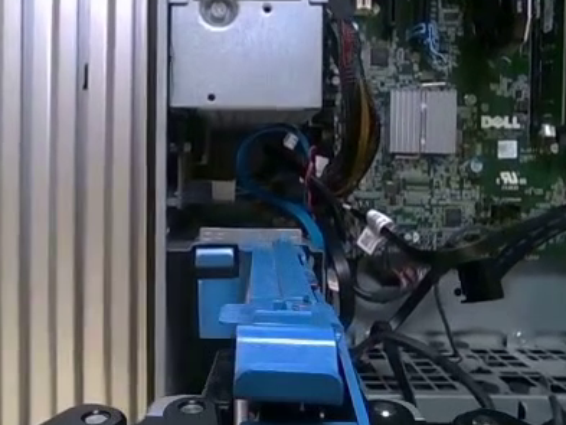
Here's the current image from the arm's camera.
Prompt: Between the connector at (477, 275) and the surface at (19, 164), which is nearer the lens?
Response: the connector at (477, 275)

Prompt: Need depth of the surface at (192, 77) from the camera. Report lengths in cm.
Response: around 22.9 cm

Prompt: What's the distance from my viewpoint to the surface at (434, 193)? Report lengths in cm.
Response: around 38.9 cm

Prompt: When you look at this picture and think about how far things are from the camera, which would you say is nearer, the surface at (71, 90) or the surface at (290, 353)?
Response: the surface at (290, 353)

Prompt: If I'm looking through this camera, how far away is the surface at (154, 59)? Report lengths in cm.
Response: around 22.5 cm

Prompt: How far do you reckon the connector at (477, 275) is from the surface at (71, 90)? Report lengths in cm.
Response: around 30.5 cm

